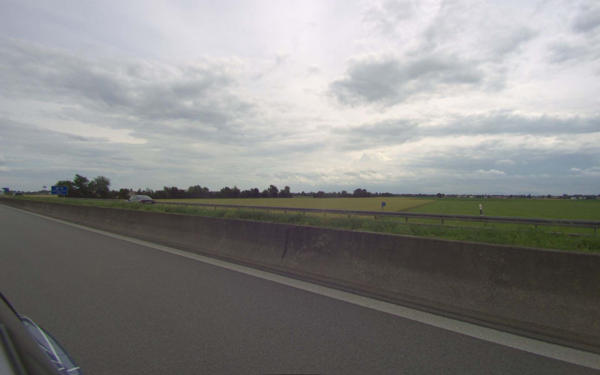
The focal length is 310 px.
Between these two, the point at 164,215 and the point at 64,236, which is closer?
the point at 164,215

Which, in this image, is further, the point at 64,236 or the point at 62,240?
the point at 64,236

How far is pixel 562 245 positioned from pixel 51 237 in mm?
13207

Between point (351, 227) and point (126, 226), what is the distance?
881cm

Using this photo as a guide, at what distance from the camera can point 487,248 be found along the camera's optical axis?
12.3 ft

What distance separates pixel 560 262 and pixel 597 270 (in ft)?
0.93

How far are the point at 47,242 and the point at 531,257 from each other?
1179 cm

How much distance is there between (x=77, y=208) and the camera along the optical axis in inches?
638

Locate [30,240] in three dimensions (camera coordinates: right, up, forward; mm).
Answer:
(-8355, -1656, 9827)

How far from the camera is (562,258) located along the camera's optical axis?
327cm

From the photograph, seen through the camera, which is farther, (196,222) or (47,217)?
(47,217)

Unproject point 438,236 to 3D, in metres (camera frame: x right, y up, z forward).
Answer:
(1.93, -0.66, 4.21)

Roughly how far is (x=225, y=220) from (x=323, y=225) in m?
2.72

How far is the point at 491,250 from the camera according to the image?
3.71 m

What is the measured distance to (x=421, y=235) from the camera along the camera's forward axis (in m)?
4.66

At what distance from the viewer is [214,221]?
25.2ft

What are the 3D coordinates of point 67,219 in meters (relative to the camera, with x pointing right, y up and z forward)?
(-12.21, -1.72, 16.67)

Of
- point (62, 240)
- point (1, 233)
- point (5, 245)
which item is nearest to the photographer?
point (5, 245)

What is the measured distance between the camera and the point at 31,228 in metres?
13.3

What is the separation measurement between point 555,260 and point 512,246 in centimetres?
41

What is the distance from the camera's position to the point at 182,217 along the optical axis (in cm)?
872

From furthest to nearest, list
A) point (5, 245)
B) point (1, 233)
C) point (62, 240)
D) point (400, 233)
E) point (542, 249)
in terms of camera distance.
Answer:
point (1, 233)
point (62, 240)
point (5, 245)
point (400, 233)
point (542, 249)

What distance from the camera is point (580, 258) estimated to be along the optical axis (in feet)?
10.5
